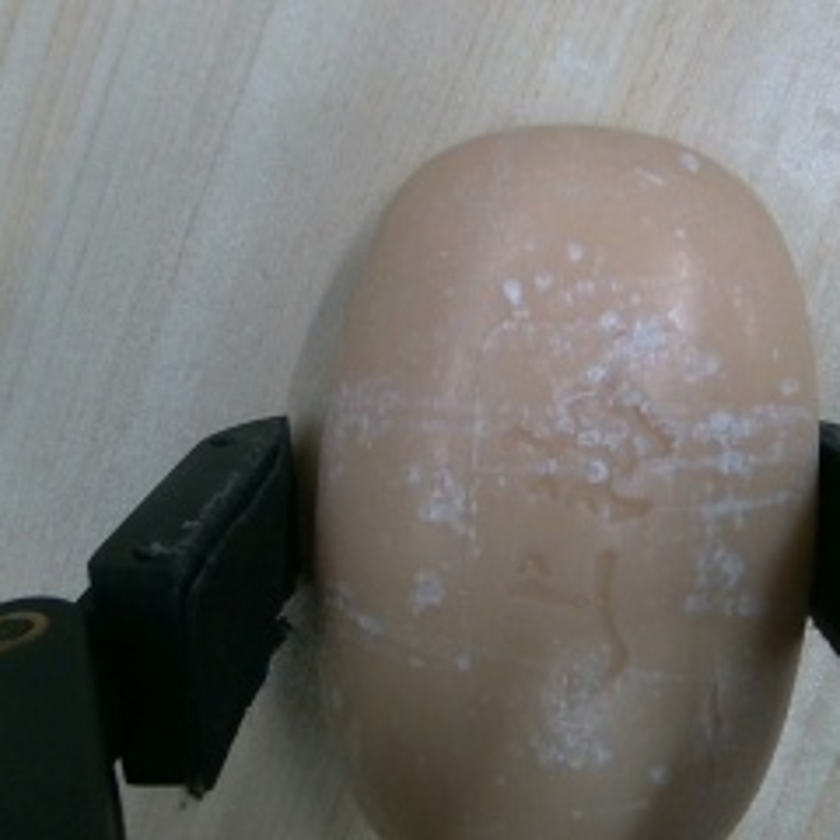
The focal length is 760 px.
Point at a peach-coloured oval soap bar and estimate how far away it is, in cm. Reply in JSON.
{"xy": [568, 481], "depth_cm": 7.1}
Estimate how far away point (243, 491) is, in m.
0.075
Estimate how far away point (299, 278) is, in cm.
10.6
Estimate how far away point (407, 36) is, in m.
0.105
